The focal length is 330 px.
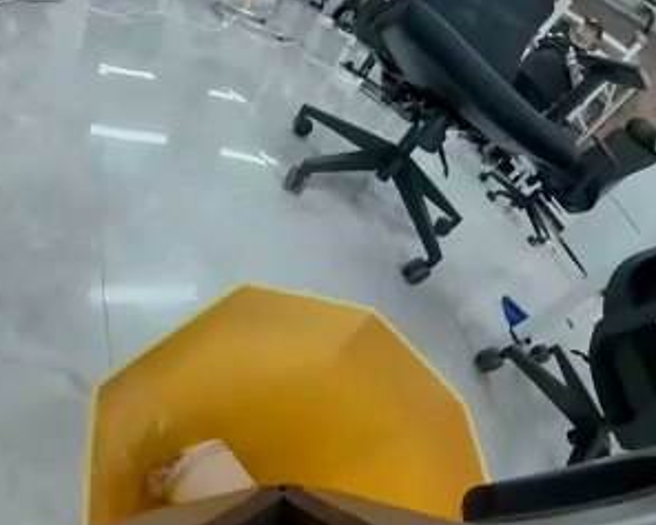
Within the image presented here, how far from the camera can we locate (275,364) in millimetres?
229

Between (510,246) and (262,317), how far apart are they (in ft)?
6.09

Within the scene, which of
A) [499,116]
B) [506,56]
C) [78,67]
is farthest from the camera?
[506,56]

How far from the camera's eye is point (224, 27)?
1.71 m

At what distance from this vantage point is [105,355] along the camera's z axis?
0.35 meters

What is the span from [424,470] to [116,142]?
786 millimetres

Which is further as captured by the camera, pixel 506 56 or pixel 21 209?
pixel 506 56

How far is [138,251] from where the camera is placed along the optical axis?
48.6 cm

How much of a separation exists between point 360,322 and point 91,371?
0.34 meters

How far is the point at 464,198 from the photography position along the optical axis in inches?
70.19

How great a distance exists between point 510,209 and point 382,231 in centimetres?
189.6

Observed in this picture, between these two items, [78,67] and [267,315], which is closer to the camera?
[267,315]

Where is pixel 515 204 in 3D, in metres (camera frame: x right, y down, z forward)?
(1.345, -0.440, 2.349)

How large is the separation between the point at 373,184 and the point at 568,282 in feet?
6.36

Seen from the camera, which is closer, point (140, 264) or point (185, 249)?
point (140, 264)

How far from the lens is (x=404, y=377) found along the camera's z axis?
225 millimetres

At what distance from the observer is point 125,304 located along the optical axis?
417 mm

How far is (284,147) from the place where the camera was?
1.00m

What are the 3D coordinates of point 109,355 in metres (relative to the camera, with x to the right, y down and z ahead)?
(-0.277, 0.113, 0.359)

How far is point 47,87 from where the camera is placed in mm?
637

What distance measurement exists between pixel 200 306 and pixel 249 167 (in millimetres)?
452

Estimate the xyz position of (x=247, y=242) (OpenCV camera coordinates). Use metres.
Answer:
(-0.154, -0.041, 0.637)

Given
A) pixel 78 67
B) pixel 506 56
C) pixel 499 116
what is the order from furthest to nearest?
pixel 506 56 > pixel 78 67 > pixel 499 116
